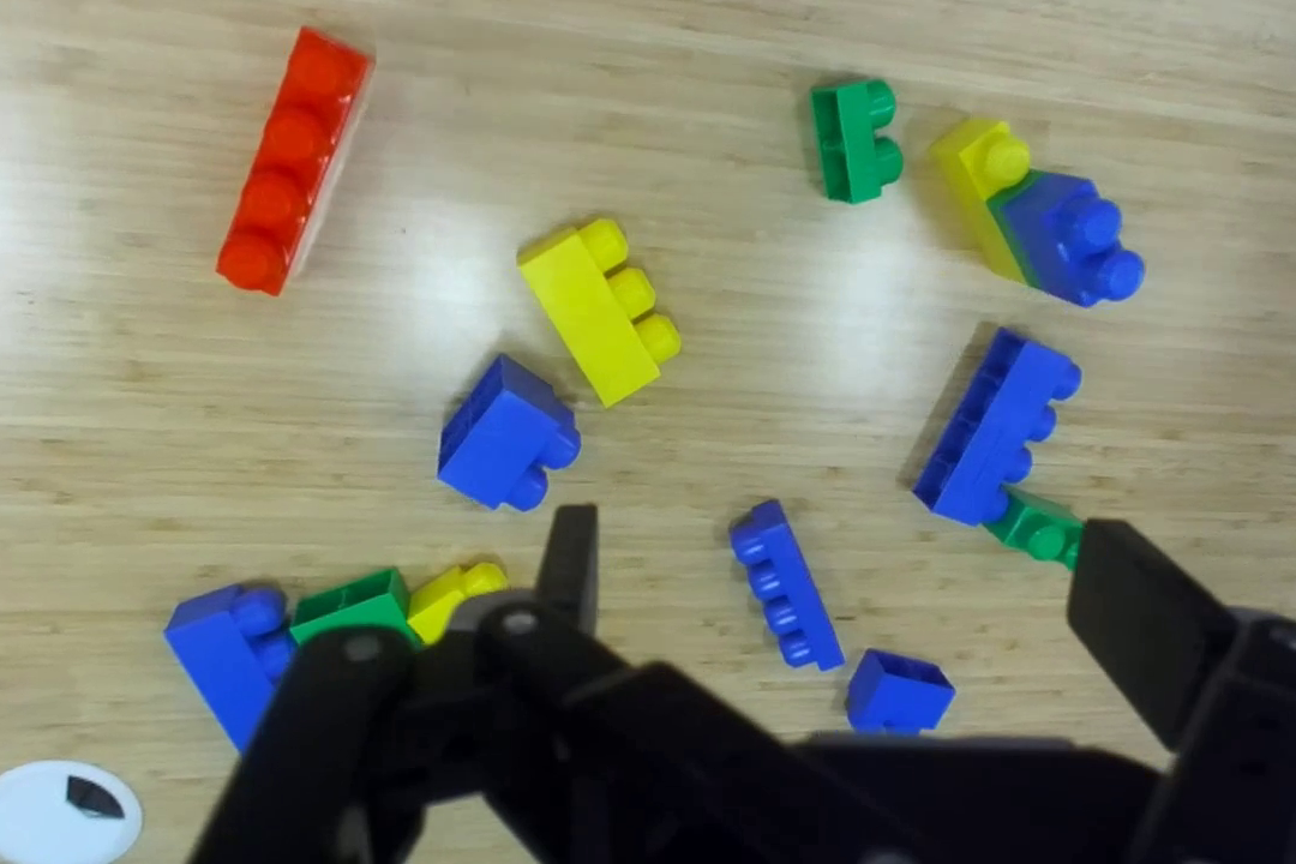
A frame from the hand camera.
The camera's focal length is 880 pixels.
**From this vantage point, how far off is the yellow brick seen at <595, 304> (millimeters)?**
484 mm

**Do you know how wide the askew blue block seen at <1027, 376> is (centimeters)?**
5.2 cm

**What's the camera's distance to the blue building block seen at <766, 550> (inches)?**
22.4 in

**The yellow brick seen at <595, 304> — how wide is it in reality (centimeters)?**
5.7 cm

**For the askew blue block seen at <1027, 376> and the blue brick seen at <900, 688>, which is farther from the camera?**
the blue brick

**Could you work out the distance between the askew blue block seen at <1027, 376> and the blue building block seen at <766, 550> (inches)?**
7.8 in

